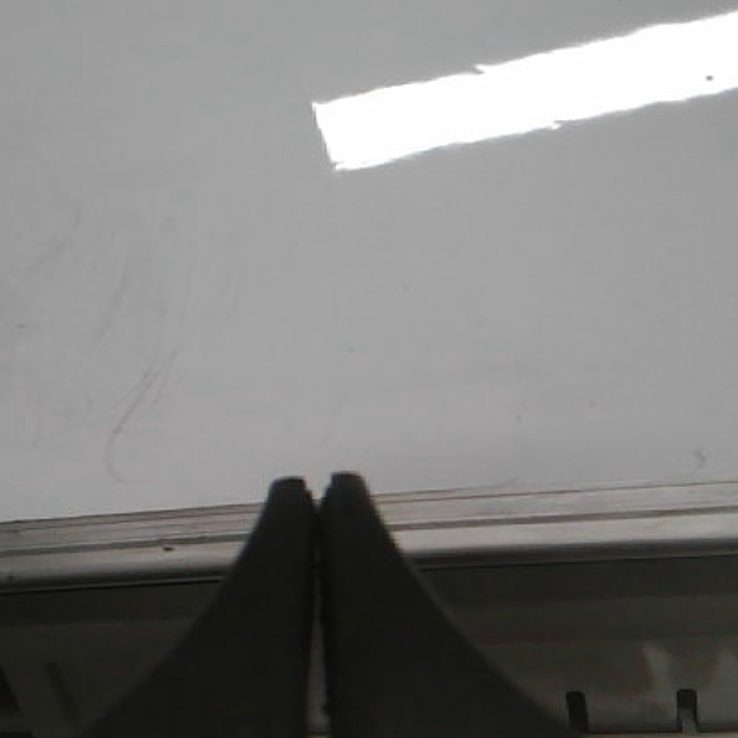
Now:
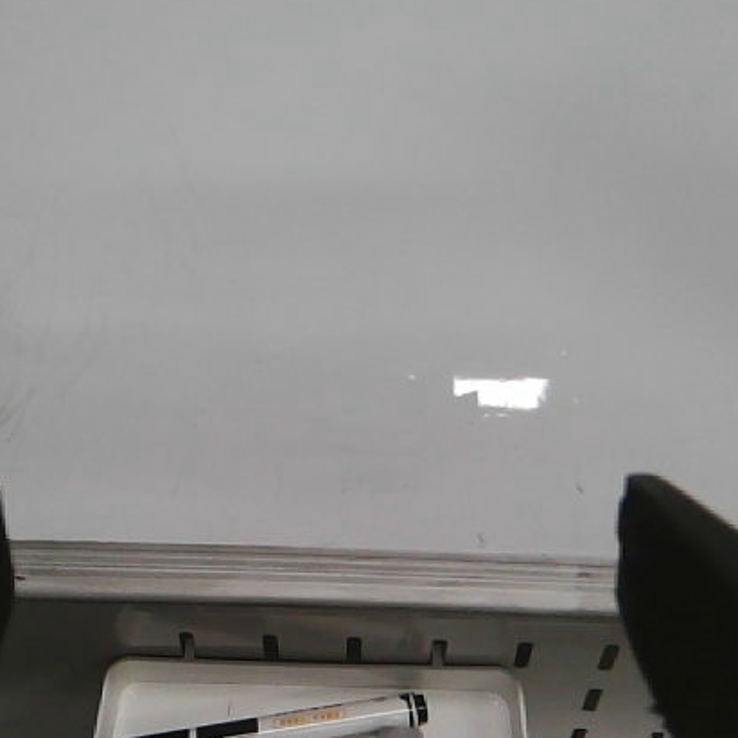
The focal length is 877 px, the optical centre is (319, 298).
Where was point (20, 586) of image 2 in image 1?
[168, 557]
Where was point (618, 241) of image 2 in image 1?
out of view
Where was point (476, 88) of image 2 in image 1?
out of view
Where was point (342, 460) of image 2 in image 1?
[512, 382]
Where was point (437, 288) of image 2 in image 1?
[594, 180]
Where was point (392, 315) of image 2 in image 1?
[547, 216]
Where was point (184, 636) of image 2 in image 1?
hidden
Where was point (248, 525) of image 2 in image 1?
[413, 469]
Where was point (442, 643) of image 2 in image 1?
[690, 695]
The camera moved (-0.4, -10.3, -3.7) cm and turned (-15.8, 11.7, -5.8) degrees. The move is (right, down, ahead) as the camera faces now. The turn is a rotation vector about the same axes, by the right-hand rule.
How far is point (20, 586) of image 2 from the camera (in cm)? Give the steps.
Same point in image 1: (168, 557)
Lens distortion: small
Without the rotation = (168, 557) rotated by (15.8, -11.7, 5.8) degrees = (-31, 289)
Shift in y = 289 - 586 = -297 px
Pixels from centre = 289 - 298 = -9 px
Depth = (focal length * move down - pixels from centre * move ahead) / shift = (877 * (-10.3) - (-9) * (-3.7)) / (-297) = (-9033.1 - 33.3) / (-297) = -9066.4 / (-297) = 30.5 cm
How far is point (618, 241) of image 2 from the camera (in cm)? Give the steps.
Same point in image 1: out of view, so can't triangulate
Depth by eye ~ 30.3 cm
